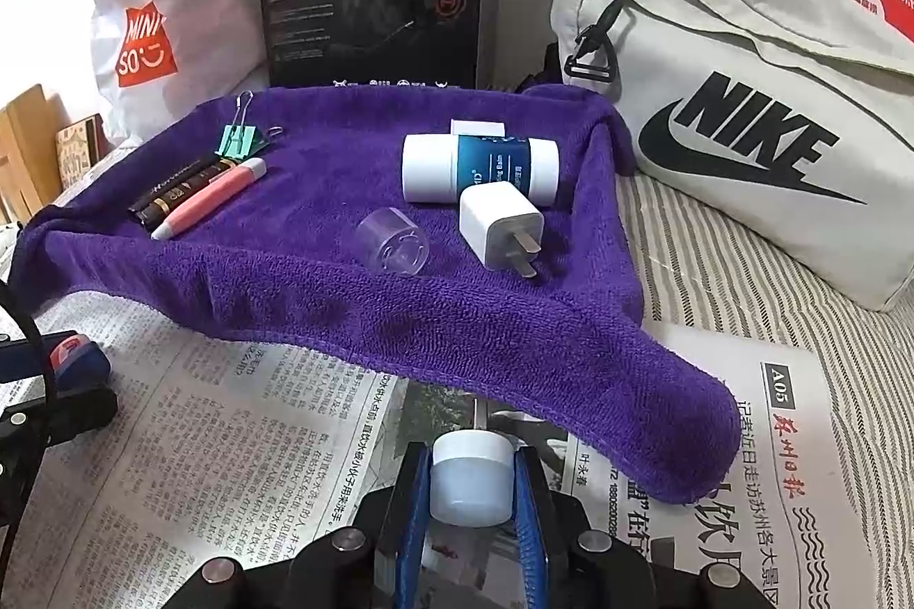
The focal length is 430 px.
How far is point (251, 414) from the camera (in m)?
0.135
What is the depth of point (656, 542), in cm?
11.0
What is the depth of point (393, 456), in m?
0.129
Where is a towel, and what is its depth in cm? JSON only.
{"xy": [271, 268], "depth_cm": 12.9}
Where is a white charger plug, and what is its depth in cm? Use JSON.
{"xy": [499, 222], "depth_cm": 16.0}
